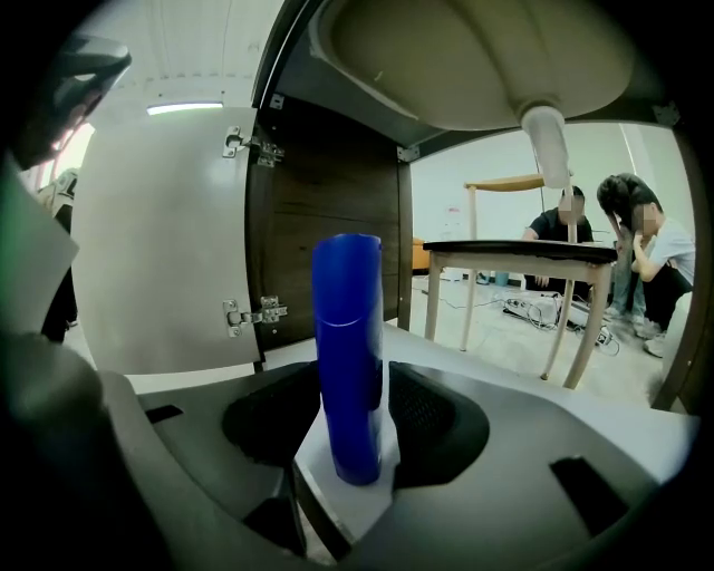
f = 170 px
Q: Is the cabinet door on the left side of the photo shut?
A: No, it's open.
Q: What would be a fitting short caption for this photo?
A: Gripper holding a blue object inside a cabinet
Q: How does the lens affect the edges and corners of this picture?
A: The wide fisheye-style lens bends the scene and leaves the corners black.
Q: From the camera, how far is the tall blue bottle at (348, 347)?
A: ~3.0 in
